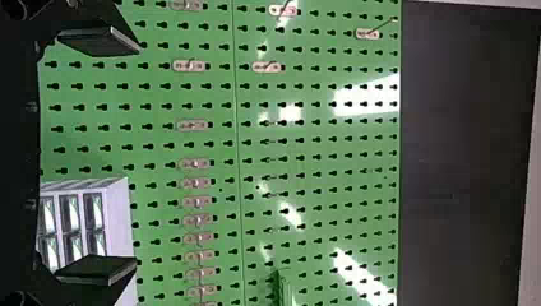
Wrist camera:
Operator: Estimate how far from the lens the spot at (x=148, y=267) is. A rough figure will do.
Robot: 28 in
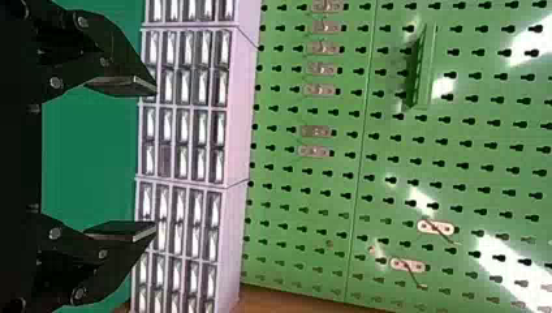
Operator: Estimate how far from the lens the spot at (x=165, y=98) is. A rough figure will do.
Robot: 24 in
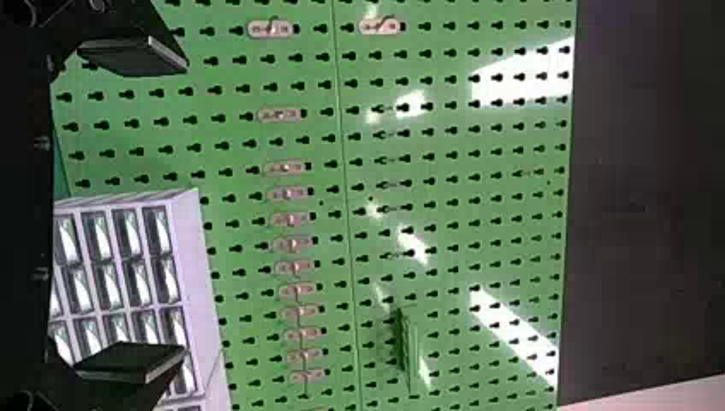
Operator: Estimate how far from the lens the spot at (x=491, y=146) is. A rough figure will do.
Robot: 30 in
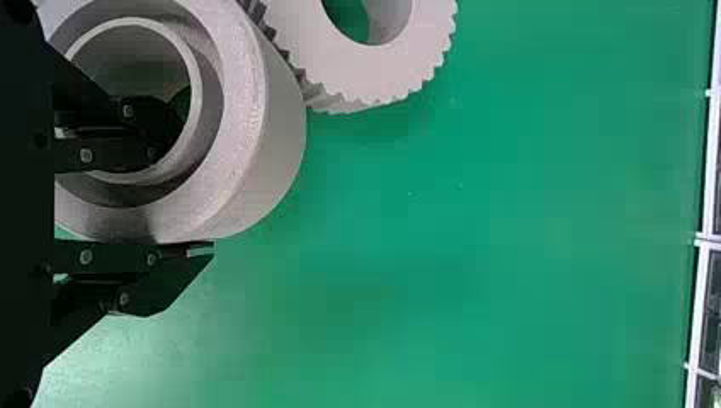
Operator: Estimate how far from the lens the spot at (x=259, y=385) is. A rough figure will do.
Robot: 9 in
